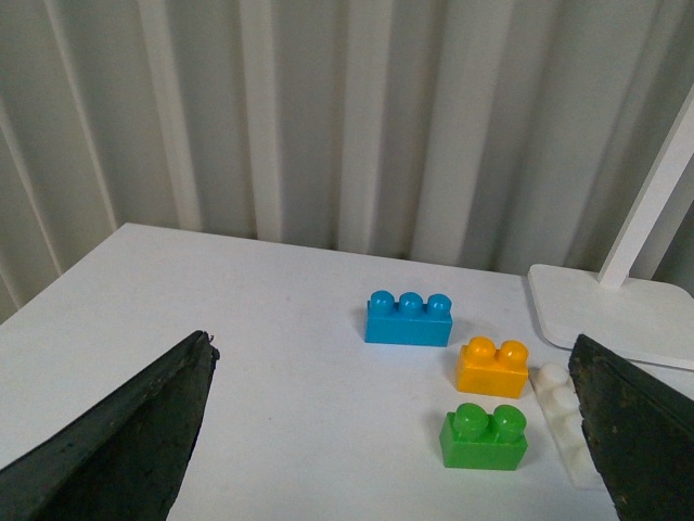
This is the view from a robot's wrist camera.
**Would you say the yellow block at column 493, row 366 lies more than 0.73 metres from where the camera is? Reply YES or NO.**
NO

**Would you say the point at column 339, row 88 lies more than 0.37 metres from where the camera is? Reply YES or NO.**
YES

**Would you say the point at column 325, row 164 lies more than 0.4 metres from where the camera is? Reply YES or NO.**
YES

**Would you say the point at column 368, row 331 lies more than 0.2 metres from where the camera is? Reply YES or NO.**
YES

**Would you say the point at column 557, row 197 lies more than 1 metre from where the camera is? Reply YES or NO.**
NO

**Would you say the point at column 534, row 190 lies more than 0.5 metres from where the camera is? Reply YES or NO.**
YES

